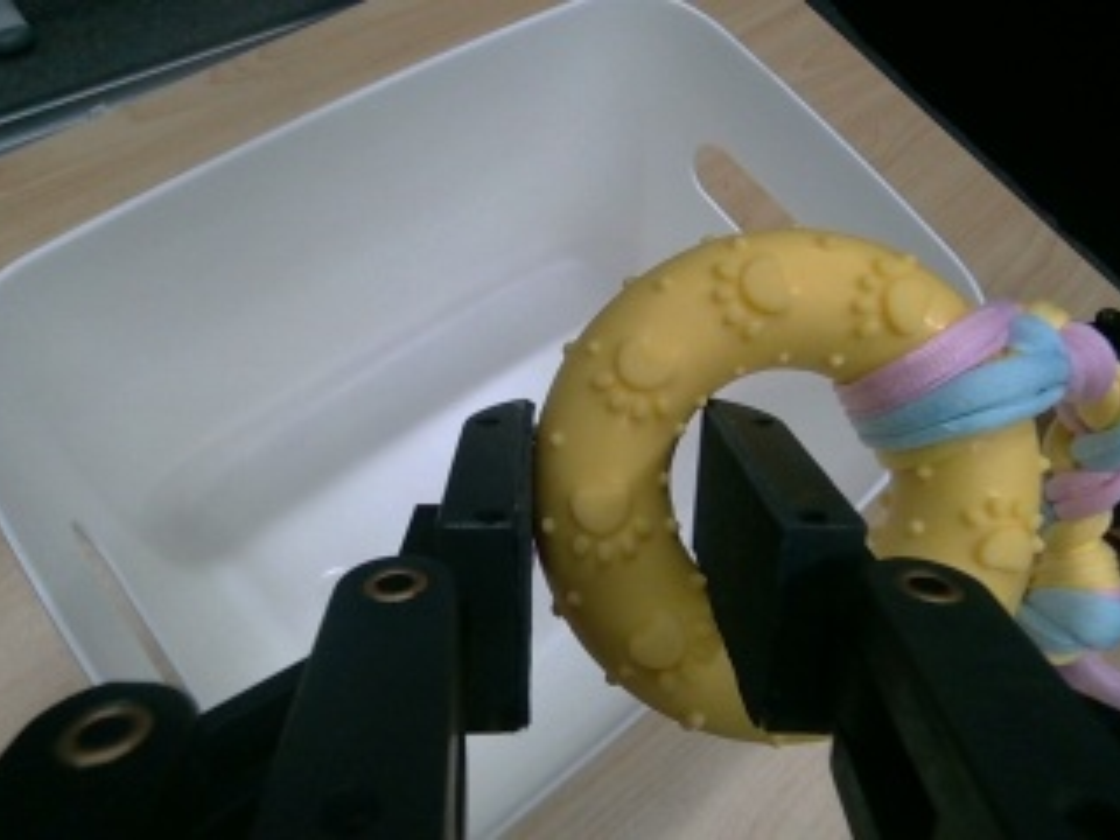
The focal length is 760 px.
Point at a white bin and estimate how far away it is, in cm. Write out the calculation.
Position in the image: (236, 264)
Opposite edges: (7, 539), (810, 112)
Size in the image = √((810 − 7)² + (539 − 112)²) = 909 px
True size ≈ 26.2 cm
Depth = focal length × true size ÷ size in the image = 760 × 26.2 ÷ 909 = 21.9 cm
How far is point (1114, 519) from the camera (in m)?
0.321
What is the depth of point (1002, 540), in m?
0.089
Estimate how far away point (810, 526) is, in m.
0.073
